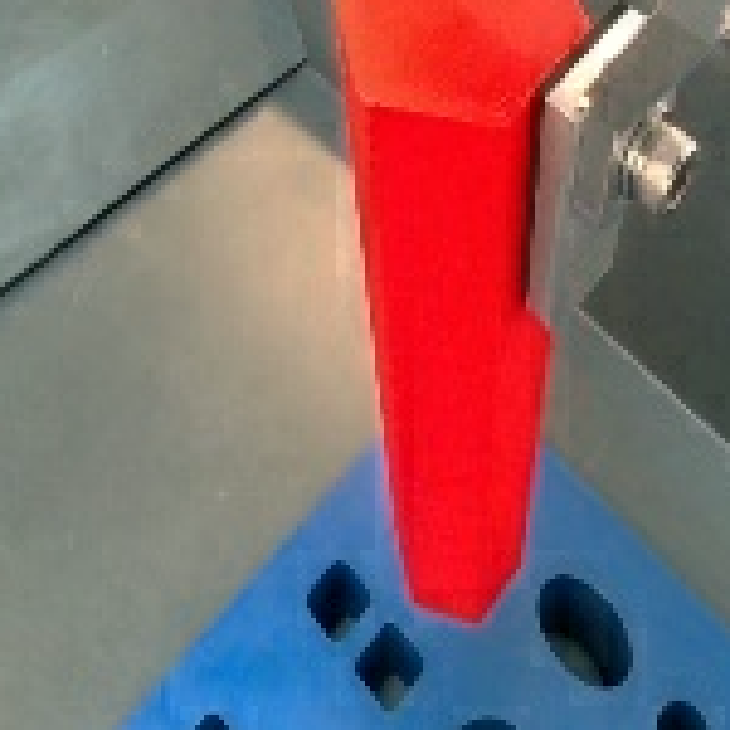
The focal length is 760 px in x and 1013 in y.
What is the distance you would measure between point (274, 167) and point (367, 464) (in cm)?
22.7

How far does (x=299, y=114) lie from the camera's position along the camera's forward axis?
0.566 m

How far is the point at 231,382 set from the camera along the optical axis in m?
0.463

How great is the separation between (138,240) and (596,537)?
331mm

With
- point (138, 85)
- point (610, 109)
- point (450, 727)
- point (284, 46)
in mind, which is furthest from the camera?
point (284, 46)

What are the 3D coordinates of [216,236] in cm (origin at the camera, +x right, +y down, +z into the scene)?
(-9.7, -6.5, 51.6)

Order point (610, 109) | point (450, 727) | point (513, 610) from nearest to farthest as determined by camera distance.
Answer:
1. point (610, 109)
2. point (450, 727)
3. point (513, 610)

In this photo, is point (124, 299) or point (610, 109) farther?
point (124, 299)

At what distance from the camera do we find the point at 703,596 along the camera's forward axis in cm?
38.4

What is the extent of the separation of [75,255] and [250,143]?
132mm

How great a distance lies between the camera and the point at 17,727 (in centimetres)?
37.9

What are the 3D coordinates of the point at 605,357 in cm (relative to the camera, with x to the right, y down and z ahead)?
(14.8, -0.3, 45.5)

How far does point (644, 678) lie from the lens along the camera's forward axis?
12.58 inches

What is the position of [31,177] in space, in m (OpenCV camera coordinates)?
(-0.211, -0.090, 0.502)

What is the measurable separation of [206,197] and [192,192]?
0.011 metres

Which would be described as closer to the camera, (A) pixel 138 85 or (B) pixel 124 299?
(B) pixel 124 299

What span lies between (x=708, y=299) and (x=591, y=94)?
1.037ft

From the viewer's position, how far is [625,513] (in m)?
0.407

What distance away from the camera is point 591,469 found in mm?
421

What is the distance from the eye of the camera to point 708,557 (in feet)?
1.290

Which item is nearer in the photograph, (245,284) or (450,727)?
(450,727)

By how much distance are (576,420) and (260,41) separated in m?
0.314

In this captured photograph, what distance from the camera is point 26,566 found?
416mm
